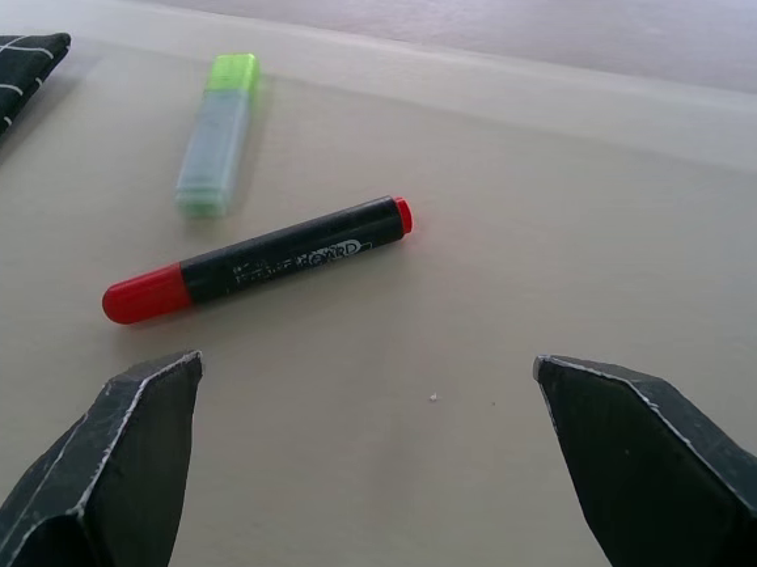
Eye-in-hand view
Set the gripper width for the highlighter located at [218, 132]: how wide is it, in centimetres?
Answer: 2.3 cm
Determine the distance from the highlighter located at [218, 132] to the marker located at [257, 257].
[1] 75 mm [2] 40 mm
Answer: 1
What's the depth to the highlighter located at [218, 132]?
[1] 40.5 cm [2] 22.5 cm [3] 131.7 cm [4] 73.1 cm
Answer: 2
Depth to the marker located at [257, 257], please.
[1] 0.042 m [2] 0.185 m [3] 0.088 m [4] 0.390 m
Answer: 2
